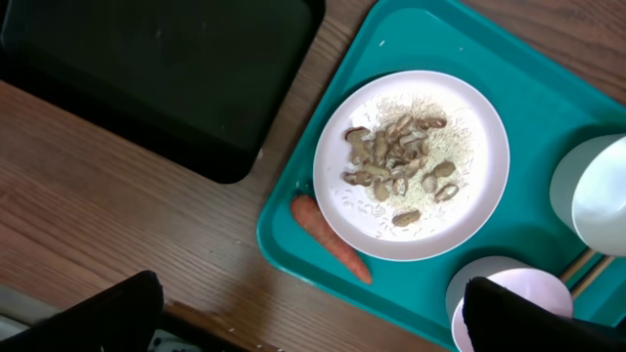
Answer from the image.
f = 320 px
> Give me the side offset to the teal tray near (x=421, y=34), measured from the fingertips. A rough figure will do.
4 inches to the right
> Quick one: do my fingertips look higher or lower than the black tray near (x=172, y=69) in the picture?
lower
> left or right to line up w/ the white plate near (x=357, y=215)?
right
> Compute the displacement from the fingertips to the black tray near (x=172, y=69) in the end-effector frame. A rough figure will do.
5 inches to the left, 1 inch up, 9 inches forward
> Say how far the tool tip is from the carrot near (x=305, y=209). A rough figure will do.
8 inches
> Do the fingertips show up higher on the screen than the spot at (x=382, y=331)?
yes
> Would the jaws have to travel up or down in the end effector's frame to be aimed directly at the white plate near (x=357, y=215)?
down
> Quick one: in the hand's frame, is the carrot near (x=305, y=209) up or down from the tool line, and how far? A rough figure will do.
4 inches down
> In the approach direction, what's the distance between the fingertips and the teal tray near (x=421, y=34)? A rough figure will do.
10 inches
